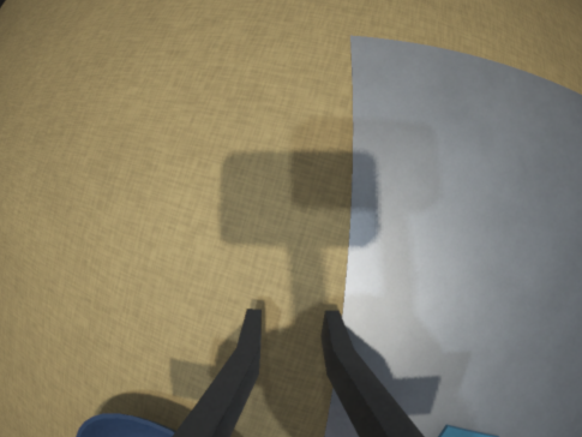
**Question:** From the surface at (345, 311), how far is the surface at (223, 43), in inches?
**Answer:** Roughly 6.6 in in a straight line.

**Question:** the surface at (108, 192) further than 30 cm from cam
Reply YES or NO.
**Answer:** NO

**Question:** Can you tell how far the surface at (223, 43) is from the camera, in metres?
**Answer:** About 0.159 m.

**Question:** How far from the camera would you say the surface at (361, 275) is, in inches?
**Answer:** The depth is 5.4 in.

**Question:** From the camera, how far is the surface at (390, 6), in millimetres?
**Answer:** The camera is 153 mm from the surface at (390, 6).

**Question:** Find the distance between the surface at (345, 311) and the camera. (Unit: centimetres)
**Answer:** The camera is 13.5 cm from the surface at (345, 311).

